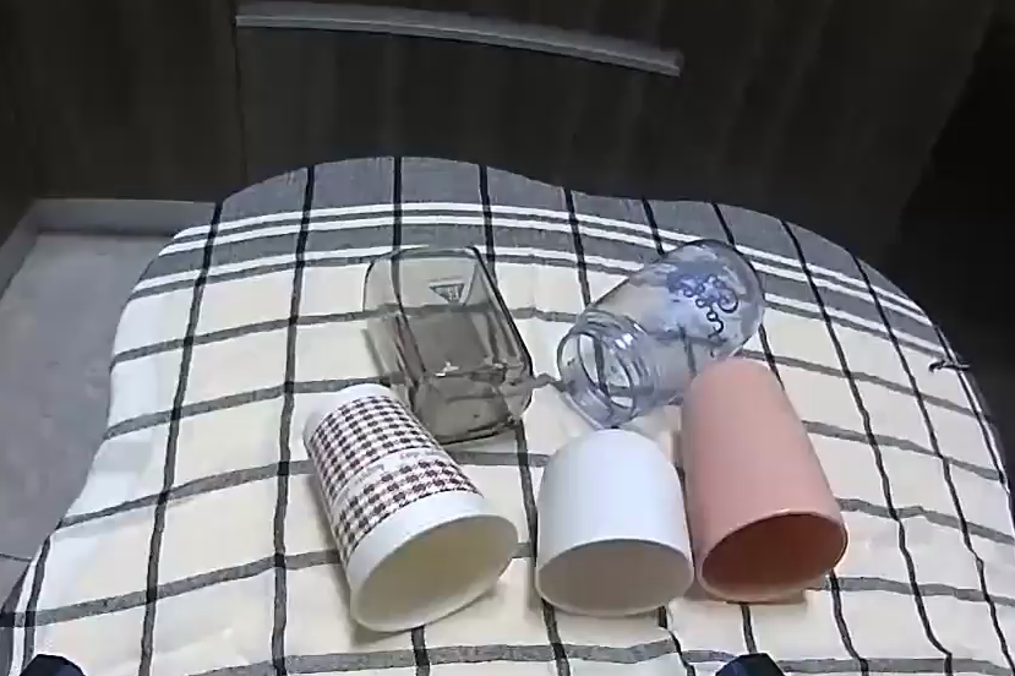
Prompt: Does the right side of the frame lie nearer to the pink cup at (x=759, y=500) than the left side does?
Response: yes

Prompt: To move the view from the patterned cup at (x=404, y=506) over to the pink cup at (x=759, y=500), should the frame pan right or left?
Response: right

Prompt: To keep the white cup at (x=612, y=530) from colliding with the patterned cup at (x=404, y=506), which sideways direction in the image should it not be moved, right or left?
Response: left

